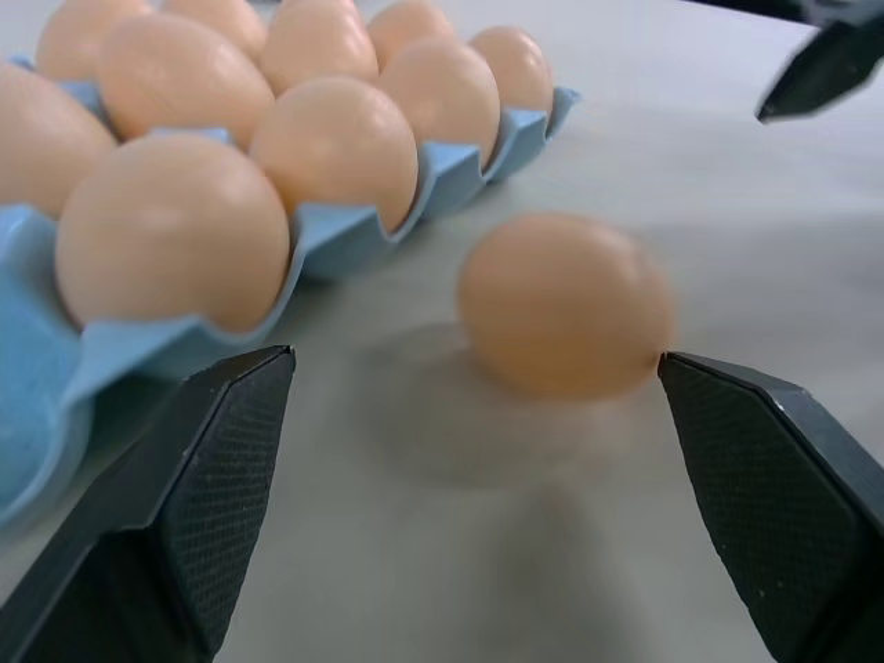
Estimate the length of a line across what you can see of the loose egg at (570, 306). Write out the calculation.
Actual size ≈ 4.5 cm
Edges: (459, 306), (673, 306)
Apparent size = 673 - 459 = 214 px
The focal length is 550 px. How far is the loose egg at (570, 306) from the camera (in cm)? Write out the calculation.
Distance = focal length · actual size / apparent size = 550 · 4.5 / 214 = 11.6 cm
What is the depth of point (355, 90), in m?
0.14
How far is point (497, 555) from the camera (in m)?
0.10
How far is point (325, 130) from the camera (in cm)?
13.0
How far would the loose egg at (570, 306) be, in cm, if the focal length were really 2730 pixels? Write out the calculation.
Distance = focal length · actual size / apparent size = 2730 · 4.5 / 214 = 57.4 cm
